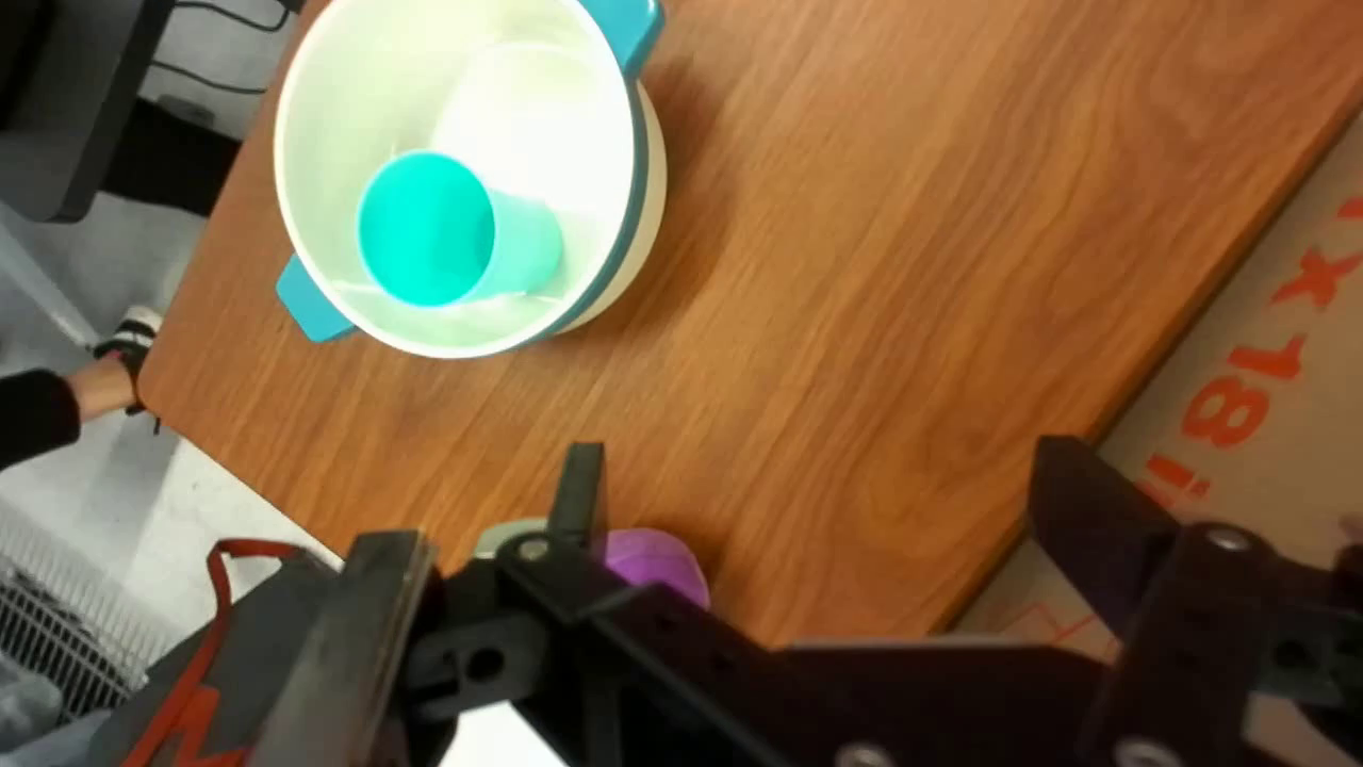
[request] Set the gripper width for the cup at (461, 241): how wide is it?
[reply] It's about 43mm across.
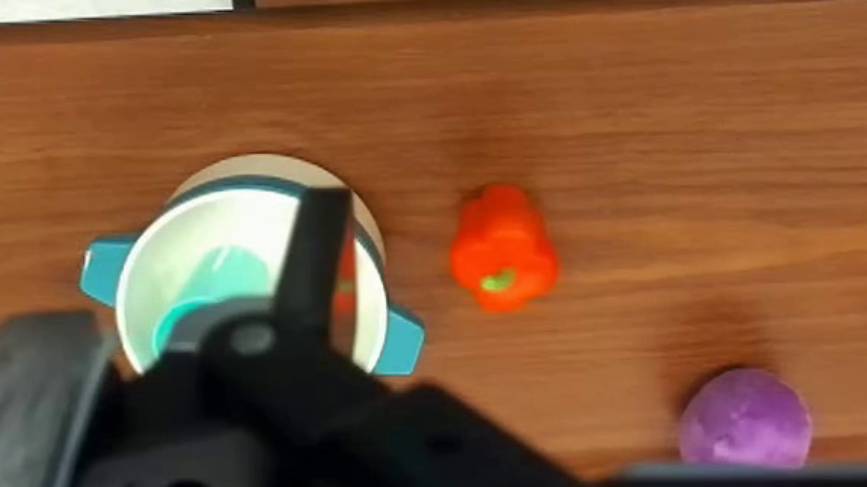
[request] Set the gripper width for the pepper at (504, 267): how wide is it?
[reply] It's about 50mm across.
